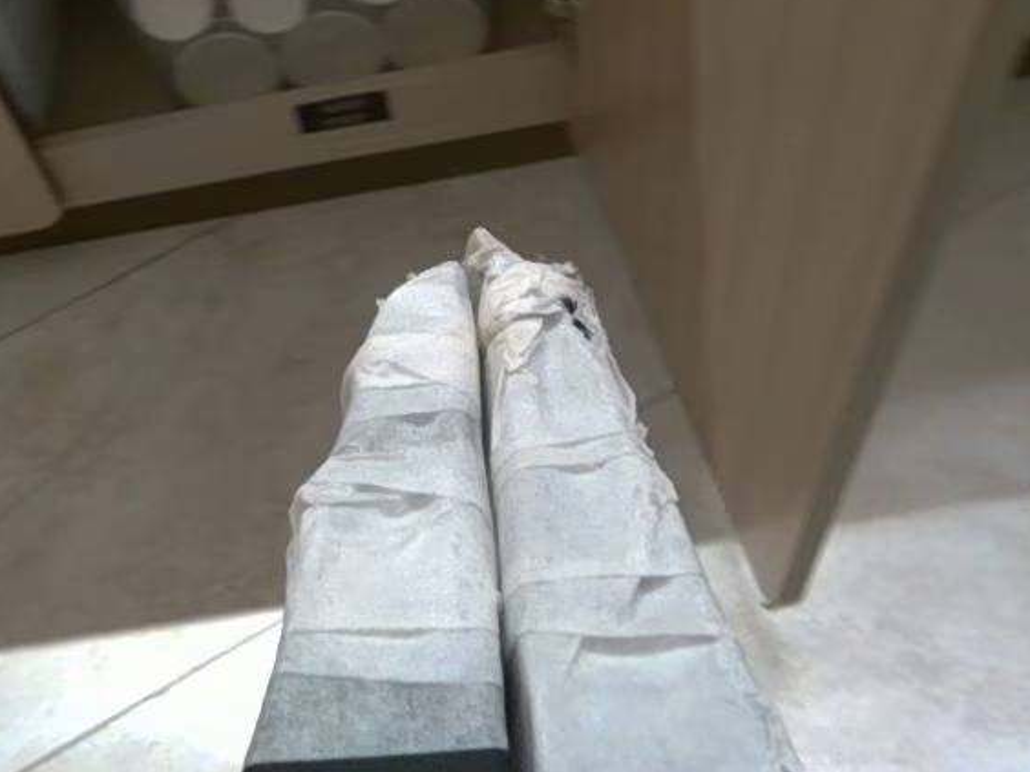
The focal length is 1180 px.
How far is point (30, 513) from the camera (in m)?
0.844
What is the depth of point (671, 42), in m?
0.580
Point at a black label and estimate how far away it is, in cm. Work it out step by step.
Location: (362, 108)
Endpoints: (298, 120), (388, 104)
Span in the image = √((388 - 298)² + (120 - 104)²) = 91 px
Physical span ≈ 6.9 cm
Depth = focal length × physical span / span in the image = 1180 × 6.9 / 91 = 89.5 cm
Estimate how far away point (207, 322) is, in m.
0.917
